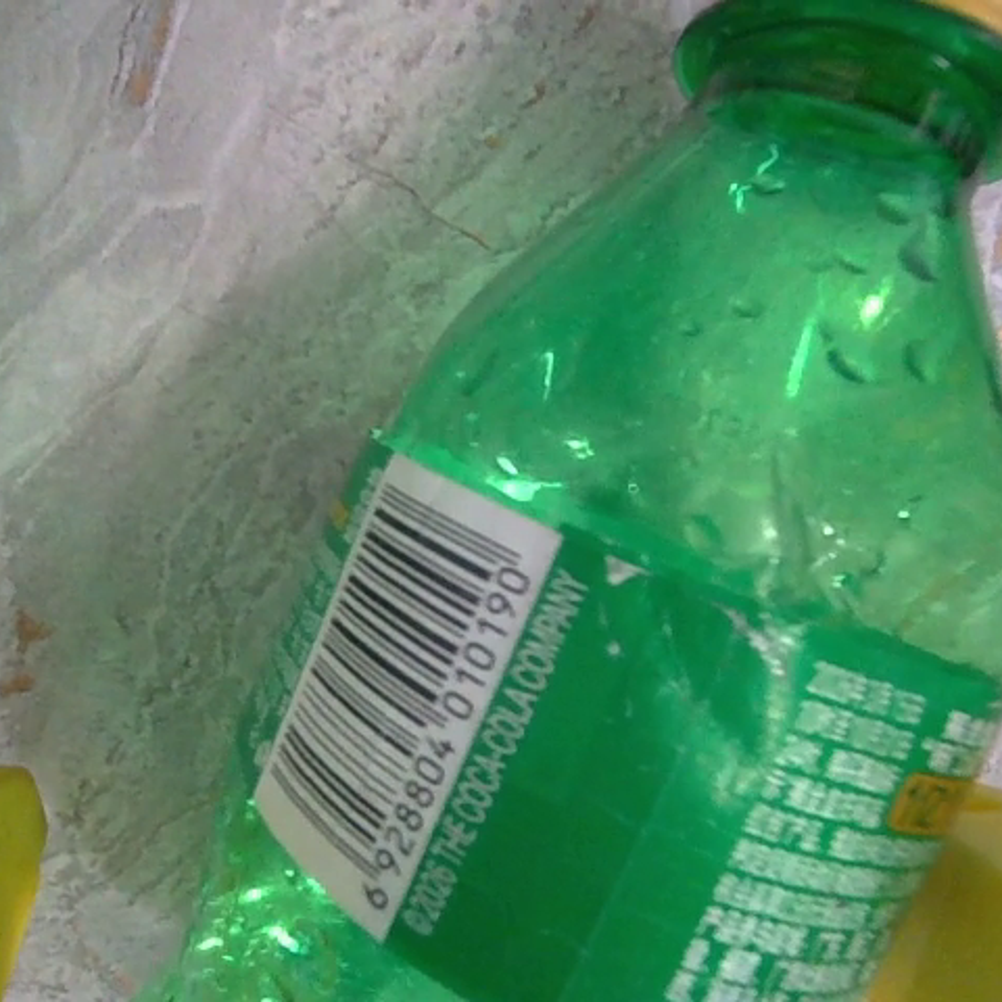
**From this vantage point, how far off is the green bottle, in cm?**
roughly 6.0 cm

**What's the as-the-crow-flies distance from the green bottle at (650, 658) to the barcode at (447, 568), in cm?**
roughly 1.7 cm

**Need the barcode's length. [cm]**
roughly 3.6 cm

